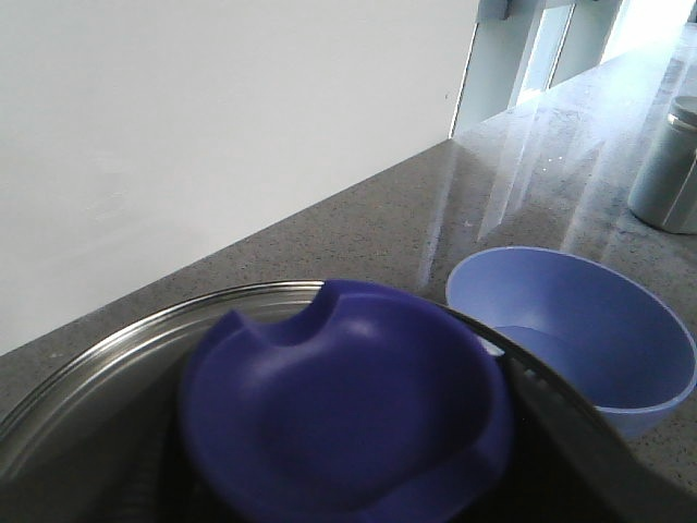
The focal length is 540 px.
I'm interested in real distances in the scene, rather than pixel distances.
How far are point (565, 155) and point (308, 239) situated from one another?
0.425 meters

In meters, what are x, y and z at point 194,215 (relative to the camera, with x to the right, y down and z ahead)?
(-0.119, -0.019, 0.414)

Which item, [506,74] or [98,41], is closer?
[98,41]

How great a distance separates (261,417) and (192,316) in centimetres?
10.1

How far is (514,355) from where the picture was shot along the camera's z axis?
167 millimetres

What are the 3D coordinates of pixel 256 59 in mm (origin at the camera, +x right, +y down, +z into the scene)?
(-68, -133, 397)

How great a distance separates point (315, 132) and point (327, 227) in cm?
8.8

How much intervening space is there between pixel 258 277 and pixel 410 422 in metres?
0.345

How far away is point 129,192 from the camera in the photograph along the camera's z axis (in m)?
0.358

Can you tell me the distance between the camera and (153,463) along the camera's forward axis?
7.4 centimetres

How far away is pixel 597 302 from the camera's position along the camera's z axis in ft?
1.254

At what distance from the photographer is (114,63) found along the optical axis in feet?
1.026

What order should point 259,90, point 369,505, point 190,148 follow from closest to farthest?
point 369,505, point 190,148, point 259,90

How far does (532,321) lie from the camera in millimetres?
398

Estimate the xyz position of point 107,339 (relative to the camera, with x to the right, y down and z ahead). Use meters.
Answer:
(-0.076, 0.031, 0.169)

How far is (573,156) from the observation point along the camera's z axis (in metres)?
0.727

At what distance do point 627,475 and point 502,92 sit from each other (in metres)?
1.583

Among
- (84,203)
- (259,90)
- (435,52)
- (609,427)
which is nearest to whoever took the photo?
(609,427)

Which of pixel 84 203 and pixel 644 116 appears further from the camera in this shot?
pixel 644 116

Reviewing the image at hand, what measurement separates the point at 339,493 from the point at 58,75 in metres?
0.288

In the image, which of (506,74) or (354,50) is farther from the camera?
(506,74)

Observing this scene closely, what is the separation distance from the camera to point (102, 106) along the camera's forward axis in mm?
318

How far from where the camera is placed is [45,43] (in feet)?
0.914
